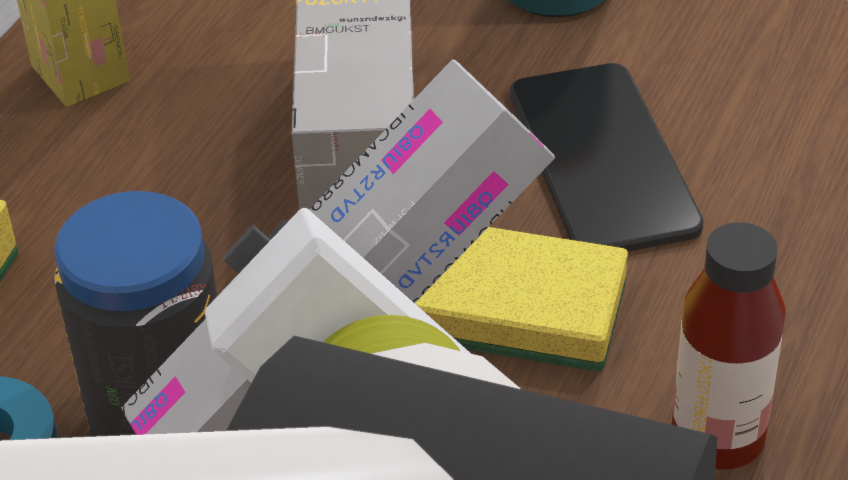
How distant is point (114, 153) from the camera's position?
1.035 metres

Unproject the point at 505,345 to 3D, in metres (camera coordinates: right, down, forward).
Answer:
(0.040, 0.052, 0.911)

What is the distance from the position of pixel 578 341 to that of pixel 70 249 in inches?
9.82

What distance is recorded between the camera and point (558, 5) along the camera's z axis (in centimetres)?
110.1

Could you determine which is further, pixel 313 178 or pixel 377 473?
pixel 313 178

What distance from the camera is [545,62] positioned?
1.083 meters

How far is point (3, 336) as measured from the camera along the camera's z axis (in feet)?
3.072

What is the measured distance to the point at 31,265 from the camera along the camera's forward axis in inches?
38.30

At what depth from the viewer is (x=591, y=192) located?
0.989 m

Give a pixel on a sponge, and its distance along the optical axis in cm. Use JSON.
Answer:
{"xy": [532, 298], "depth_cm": 91.1}

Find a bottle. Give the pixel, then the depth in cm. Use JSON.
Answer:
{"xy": [731, 344], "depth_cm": 80.3}

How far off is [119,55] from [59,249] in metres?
0.281

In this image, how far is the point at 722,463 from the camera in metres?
0.859

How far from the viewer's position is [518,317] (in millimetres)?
902

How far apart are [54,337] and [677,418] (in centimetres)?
31.5

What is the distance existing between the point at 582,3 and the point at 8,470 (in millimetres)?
776

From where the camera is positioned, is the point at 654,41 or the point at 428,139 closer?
the point at 428,139

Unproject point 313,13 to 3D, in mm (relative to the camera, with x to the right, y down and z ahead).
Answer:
(-58, -119, 972)
